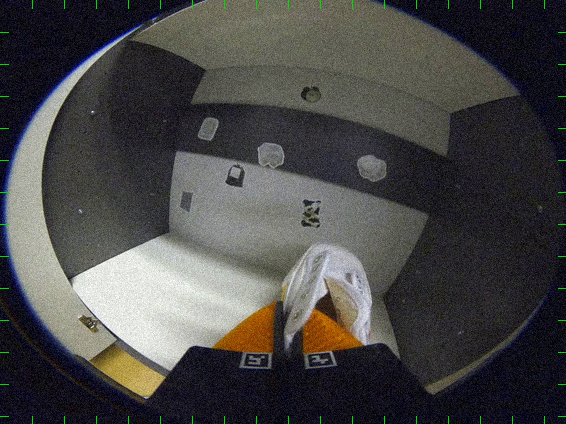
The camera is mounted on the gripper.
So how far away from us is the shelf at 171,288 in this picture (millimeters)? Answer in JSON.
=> {"result_mm": 224}
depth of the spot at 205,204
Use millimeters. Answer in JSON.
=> {"result_mm": 335}
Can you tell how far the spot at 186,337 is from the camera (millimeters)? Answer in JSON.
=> {"result_mm": 150}
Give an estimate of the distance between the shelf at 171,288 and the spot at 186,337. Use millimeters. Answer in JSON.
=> {"result_mm": 98}
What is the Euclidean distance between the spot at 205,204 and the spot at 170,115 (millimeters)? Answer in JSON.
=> {"result_mm": 215}
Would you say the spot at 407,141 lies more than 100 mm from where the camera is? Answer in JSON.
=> {"result": true}
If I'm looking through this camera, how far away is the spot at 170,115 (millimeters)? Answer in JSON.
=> {"result_mm": 259}
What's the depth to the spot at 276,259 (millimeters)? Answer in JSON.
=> {"result_mm": 331}
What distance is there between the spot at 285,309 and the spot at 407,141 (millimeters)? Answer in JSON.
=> {"result_mm": 305}
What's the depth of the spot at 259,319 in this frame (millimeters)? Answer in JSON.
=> {"result_mm": 105}
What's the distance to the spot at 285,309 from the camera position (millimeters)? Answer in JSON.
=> {"result_mm": 118}
